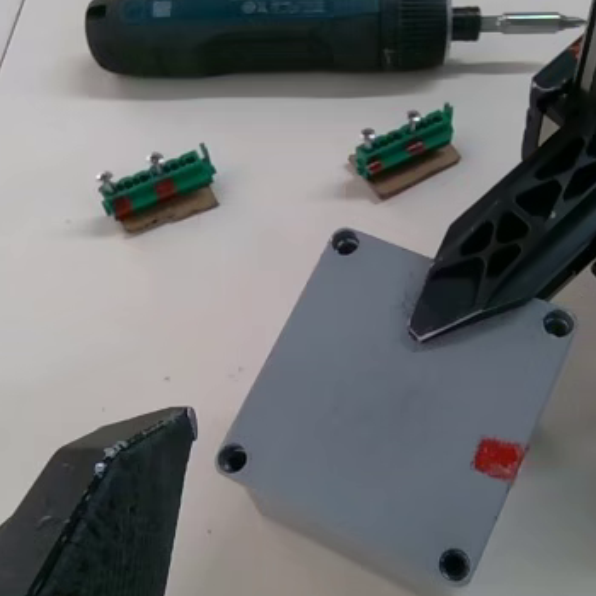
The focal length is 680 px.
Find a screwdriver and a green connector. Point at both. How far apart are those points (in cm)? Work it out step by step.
Screwdriver: at (366, 22), depth ≈ 29.7 cm
Green connector: at (426, 133), depth ≈ 28.1 cm
Offset in the image plane ≈ 6.1 cm
Depth offset = 29.7 − 28.1 = 1.6 cm
Distance = √(offset in the image plane² + depth offset²) = √(6.1² + 1.6²) = 6.3 cm
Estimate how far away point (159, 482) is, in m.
0.09
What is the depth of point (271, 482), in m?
0.17
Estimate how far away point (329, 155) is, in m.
0.30
